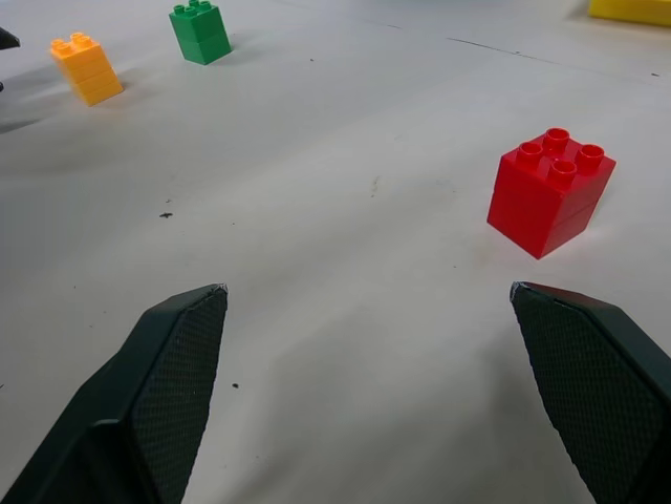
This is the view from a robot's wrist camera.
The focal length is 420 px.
From this vantage point, how far off is the spot at pixel column 610, row 436?
About 66 mm.
Less than 390 mm between the lens and the spot at pixel column 594, row 207?
Yes.
is the spot at pixel column 202, row 394 behind the spot at pixel column 268, row 423 depth-wise
No.
Is the spot at pixel column 532, row 195 farther from the camera than the spot at pixel column 194, row 50, or is it the other way around?
The spot at pixel column 194, row 50.
how far the spot at pixel column 532, row 195 from the spot at pixel column 610, row 436
About 112 mm.
How much distance separates the camera from the spot at pixel column 196, row 318?
About 80 mm.
